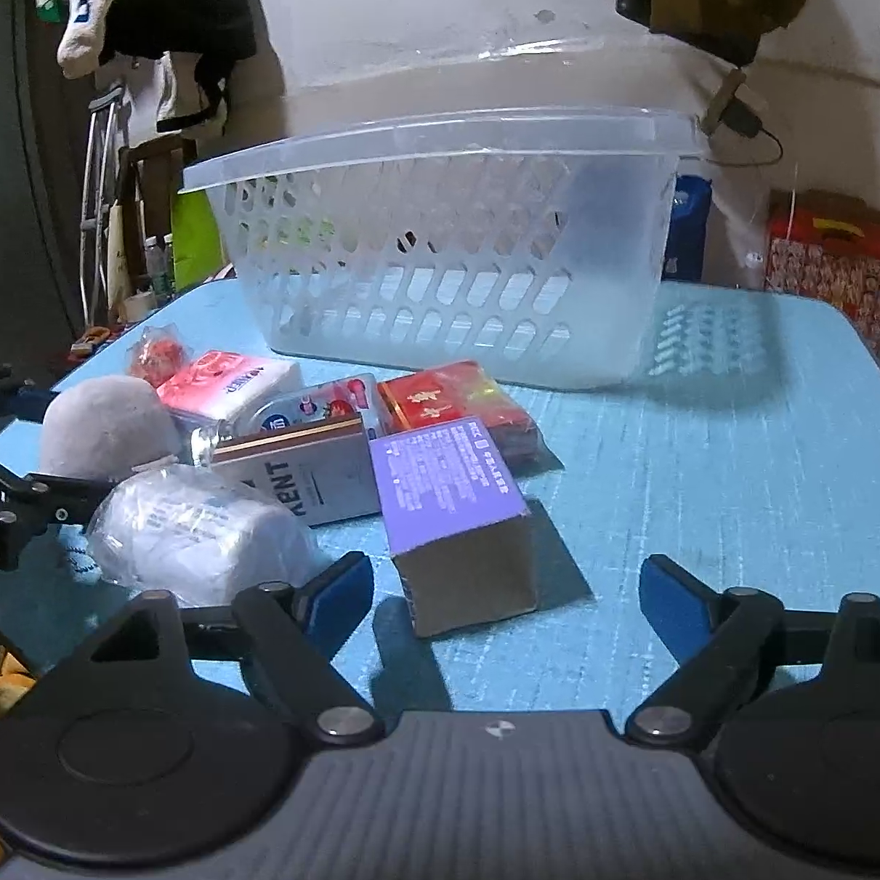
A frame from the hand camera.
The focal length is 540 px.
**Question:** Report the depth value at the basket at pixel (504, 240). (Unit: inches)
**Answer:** It's roughly 8.5 inches from the lens.

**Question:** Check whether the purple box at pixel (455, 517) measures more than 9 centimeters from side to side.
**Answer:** No

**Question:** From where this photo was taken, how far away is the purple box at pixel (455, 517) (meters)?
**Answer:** Looks like 0.141 meters.

